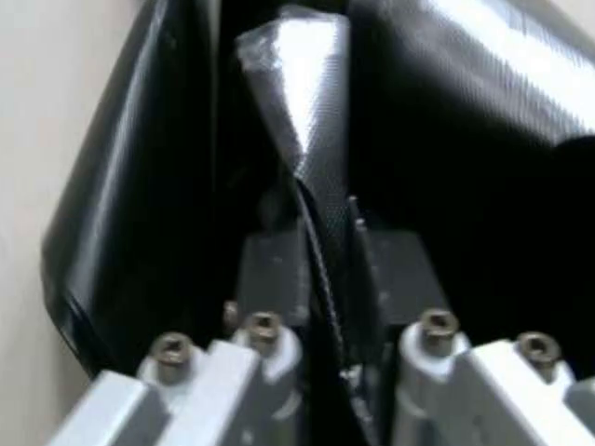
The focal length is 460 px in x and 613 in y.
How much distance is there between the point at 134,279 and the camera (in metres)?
0.155

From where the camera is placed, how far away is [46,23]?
20.7 cm

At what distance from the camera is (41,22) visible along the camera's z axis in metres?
0.206

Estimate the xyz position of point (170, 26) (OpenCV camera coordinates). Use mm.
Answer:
(-54, -63, 191)

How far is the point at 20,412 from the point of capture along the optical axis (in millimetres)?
204

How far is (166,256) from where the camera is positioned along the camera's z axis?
166 mm

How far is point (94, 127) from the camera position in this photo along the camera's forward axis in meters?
0.175

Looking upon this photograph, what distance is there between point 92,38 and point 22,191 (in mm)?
63

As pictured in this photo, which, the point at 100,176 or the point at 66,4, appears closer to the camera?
the point at 100,176

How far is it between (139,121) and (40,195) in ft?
0.234

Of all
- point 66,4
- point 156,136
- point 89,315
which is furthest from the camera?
point 66,4

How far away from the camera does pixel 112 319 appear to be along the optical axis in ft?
0.474

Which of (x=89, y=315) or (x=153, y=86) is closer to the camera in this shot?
(x=89, y=315)

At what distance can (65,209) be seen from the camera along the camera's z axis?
0.158 meters

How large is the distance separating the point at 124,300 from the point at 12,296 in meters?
0.090

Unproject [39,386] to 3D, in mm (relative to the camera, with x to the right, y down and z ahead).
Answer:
(-120, 57, 208)

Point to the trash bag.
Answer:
[310, 122]
